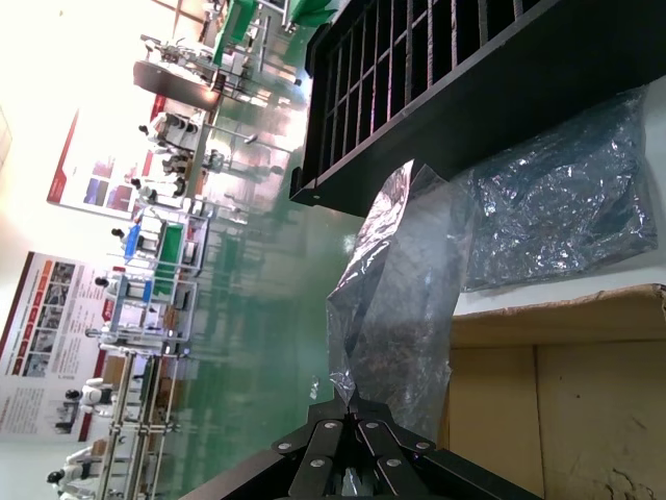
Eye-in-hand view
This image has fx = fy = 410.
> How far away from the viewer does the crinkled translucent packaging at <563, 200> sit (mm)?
410 millimetres.
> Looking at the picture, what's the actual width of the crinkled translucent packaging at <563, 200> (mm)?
169 millimetres.
